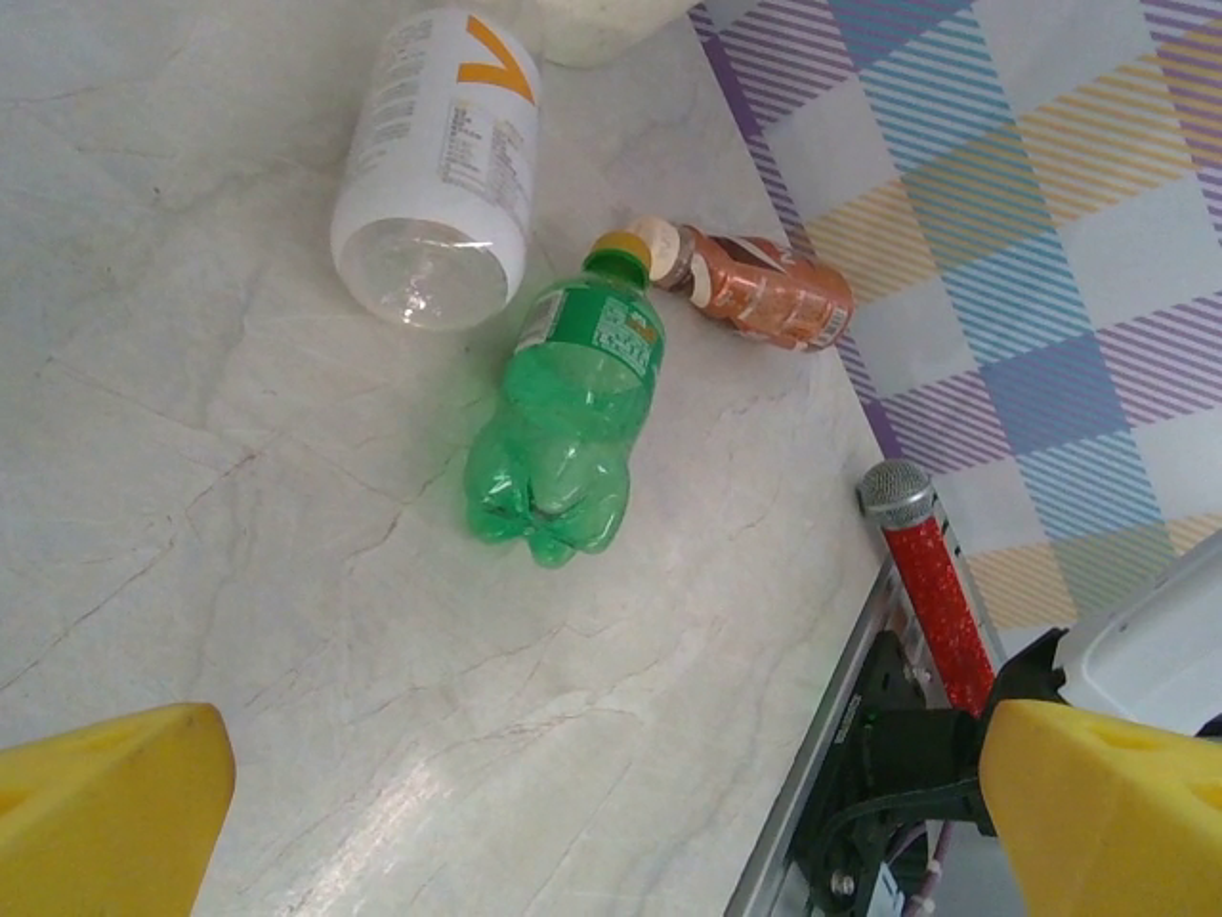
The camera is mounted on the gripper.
If the robot picked up the brown bottle near (766, 285) and carried it to the white-labelled bottle near (436, 163), would that object end up farther from the camera or closer to it than where it started?
Closer
Is the brown bottle near (766, 285) positioned on the right or on the left of the white-labelled bottle near (436, 163), as seen in the image?
Right
Left or right: which way does the green bottle near (568, 419) travel to reach the brown bottle near (766, 285) in this shot?
Right
